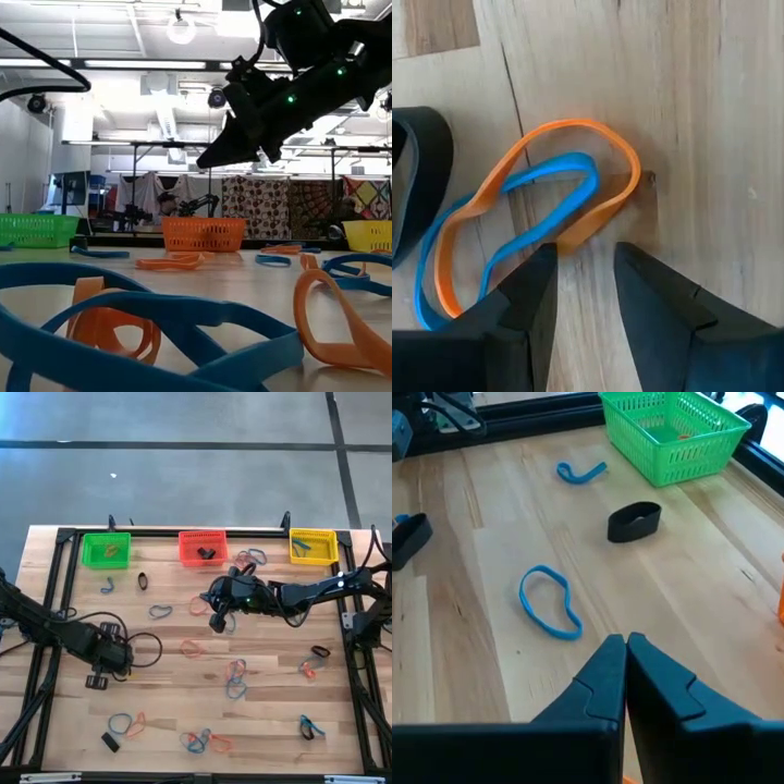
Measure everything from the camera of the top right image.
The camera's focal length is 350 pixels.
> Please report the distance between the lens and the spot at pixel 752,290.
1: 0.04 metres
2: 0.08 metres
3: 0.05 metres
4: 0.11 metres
4: 0.11 metres
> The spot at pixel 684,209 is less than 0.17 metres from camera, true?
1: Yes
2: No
1: Yes
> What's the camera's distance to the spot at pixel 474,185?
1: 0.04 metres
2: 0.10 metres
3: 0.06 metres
2: 0.10 metres
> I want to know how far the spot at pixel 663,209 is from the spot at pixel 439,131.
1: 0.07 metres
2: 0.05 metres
1: 0.07 metres
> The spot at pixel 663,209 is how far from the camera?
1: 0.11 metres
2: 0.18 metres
1: 0.11 metres
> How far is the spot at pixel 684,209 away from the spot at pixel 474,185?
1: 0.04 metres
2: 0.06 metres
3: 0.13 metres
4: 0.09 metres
2: 0.06 metres
